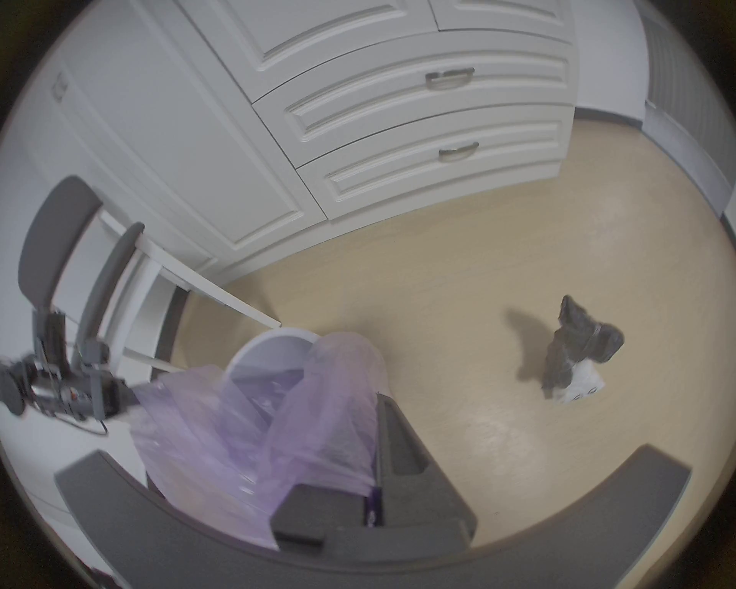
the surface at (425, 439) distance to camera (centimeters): 31
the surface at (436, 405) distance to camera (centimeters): 33
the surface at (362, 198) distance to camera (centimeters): 51
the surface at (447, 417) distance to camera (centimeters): 32
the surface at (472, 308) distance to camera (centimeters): 39
